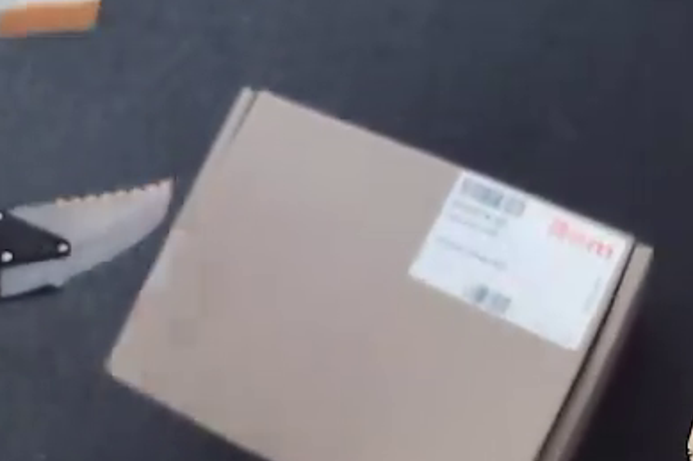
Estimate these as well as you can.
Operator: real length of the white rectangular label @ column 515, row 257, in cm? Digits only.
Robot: 6.8
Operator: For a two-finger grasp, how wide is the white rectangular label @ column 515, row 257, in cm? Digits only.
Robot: 4.5
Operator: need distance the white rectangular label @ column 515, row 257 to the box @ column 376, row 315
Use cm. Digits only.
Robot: 5.4
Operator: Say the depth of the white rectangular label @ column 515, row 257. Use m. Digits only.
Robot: 0.346
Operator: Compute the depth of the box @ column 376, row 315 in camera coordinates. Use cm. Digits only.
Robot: 35.5
